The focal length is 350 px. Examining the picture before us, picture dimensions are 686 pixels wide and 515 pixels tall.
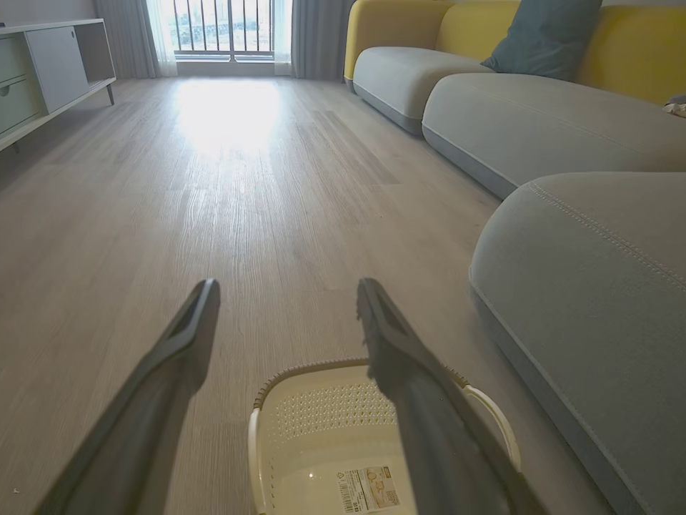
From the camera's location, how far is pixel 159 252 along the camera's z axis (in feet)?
2.92

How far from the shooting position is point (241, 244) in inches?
37.60

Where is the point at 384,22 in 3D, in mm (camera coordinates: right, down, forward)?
(295, -1654, 2443)

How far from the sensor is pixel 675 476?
15.60 inches

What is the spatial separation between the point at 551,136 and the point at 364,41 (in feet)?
6.40

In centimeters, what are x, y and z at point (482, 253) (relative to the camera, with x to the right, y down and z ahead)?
(26.6, -0.8, 71.2)

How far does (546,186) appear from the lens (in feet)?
1.98

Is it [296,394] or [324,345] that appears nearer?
[296,394]

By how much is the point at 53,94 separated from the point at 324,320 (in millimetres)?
1486

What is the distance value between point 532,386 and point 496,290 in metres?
0.17

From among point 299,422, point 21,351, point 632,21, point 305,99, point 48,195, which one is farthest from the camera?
point 305,99

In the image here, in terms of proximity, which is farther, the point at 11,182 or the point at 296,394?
the point at 11,182

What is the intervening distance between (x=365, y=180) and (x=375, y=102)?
1.08m

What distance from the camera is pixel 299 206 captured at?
116.8 centimetres

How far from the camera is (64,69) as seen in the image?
135.1 cm

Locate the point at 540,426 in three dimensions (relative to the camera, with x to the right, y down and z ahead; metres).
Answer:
(0.334, 0.288, 0.637)

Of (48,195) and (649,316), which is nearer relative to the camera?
(649,316)

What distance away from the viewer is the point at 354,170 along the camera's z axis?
1.46m

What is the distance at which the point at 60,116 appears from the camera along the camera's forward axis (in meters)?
1.76

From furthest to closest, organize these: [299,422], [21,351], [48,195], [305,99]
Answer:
[305,99] → [48,195] → [21,351] → [299,422]

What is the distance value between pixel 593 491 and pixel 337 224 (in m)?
0.81

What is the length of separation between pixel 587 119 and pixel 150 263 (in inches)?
48.07

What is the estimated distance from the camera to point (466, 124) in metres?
1.40
